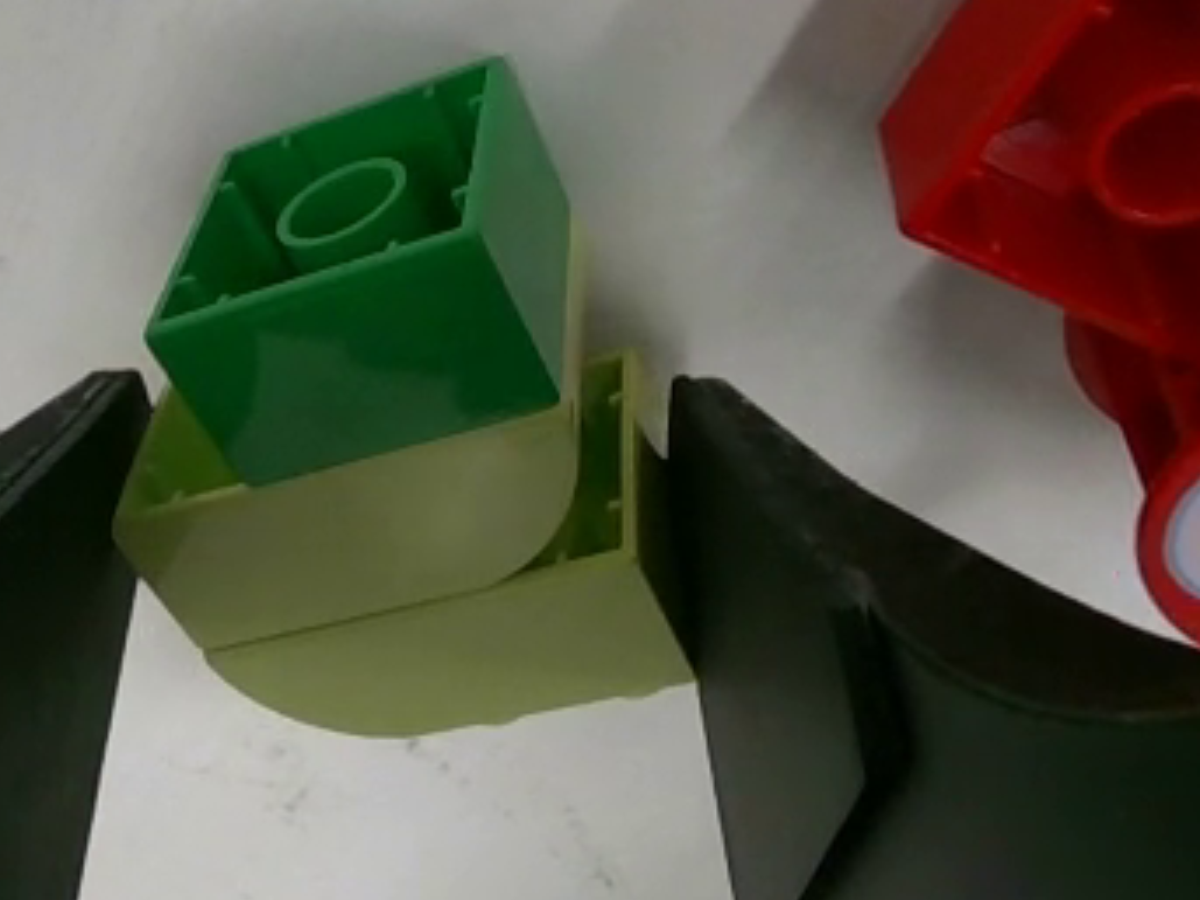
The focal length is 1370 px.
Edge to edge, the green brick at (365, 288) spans 4.1 cm.
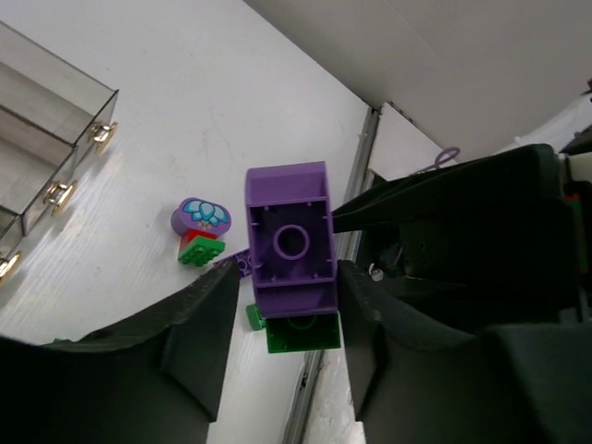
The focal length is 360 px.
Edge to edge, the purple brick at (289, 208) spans 3.1 cm.
